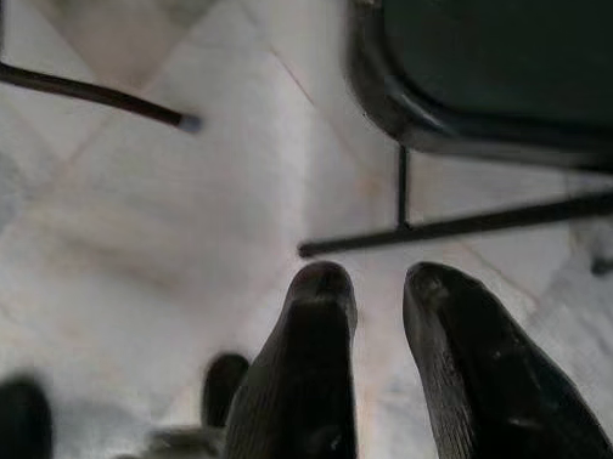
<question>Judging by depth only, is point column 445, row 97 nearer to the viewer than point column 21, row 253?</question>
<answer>Yes.</answer>
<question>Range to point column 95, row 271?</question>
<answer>65.7 cm.</answer>
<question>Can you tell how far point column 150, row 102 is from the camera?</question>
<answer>63.9 cm.</answer>
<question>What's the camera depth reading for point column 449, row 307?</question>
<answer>7.5 cm.</answer>
